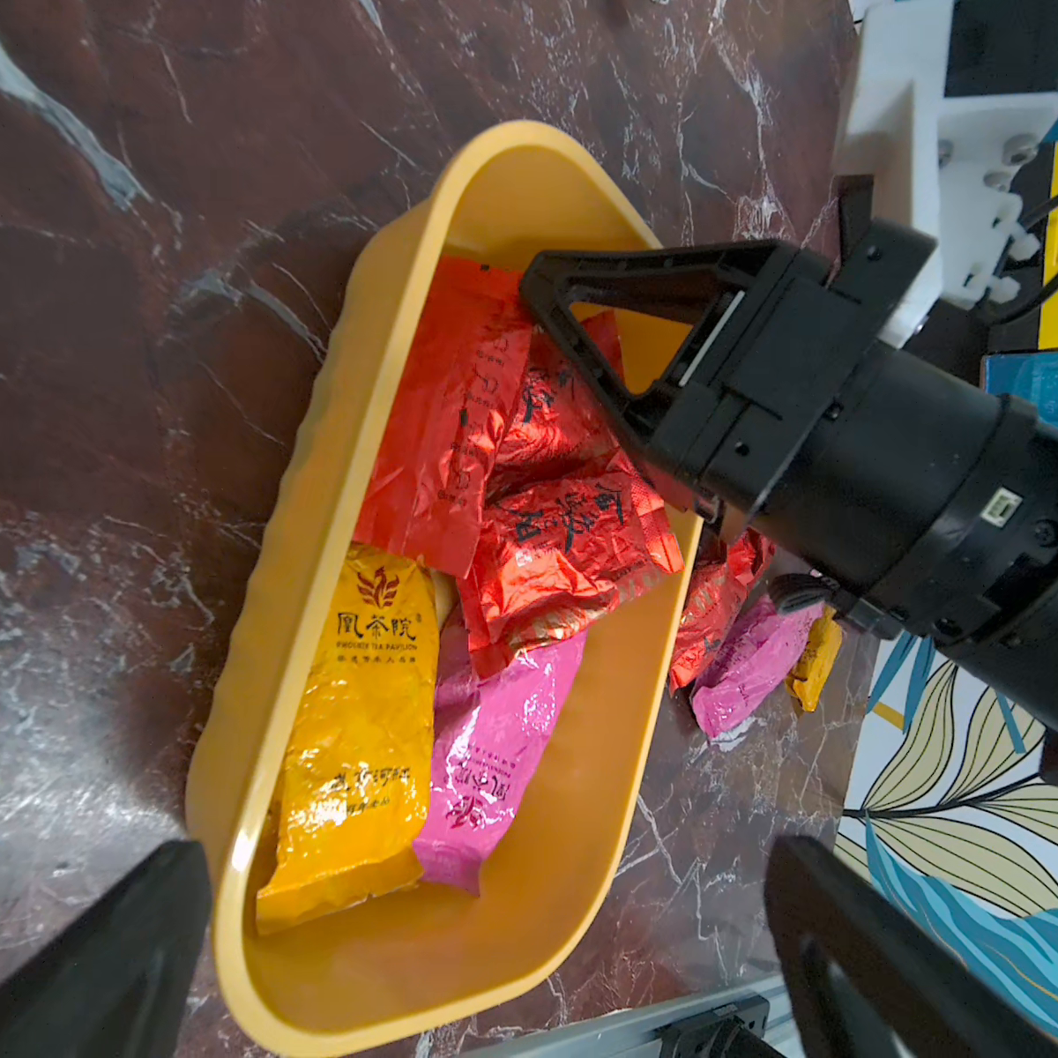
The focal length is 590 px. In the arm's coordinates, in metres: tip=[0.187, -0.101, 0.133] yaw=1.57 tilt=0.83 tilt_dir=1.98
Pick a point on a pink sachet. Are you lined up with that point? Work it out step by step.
Pink sachet: pixel (496, 718)
Where the gripper would land if lowered straight down: (271, 706)
Gap right in the image ≈ 0.091 m
Gap up in the image ≈ -0.039 m
Image right, in the arm's axes = (cos(yaw), sin(yaw)) = (cos(1.57), sin(1.57)) = (0.001, 1.000)
Image up, in the arm's axes = (-sin(yaw), cos(yaw)) = (-1.000, 0.001)
Move = gap right * image right + gap up * image up = 0.091 * (0.001, 1.000) + (-0.039) * (-1.000, 0.001) = (0.039, 0.091) m
Target = tip + move = (0.187, -0.101) + (0.039, 0.091) = (0.226, -0.010) m
Length of the move = sqrt(0.039^2 + 0.091^2) = 0.099 m
Lined up (within 0.02 m)? 0.099 >= 0.02, so no
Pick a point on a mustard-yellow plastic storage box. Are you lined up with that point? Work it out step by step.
Mustard-yellow plastic storage box: pixel (413, 960)
Where the gripper would land if lowered straight down: (271, 706)
Gap right in the image ≈ 0.040 m
Gap up in the image ≈ -0.095 m
Image right, in the arm's axes = (cos(yaw), sin(yaw)) = (cos(1.57), sin(1.57)) = (0.001, 1.000)
Image up, in the arm's axes = (-sin(yaw), cos(yaw)) = (-1.000, 0.001)
Move = gap right * image right + gap up * image up = 0.040 * (0.001, 1.000) + (-0.095) * (-1.000, 0.001) = (0.095, 0.040) m
Target = tip + move = (0.187, -0.101) + (0.095, 0.040) = (0.282, -0.061) m
Length of the move = sqrt(0.095^2 + 0.040^2) = 0.103 m
Lined up (within 0.02 m)? 0.103 >= 0.02, so no
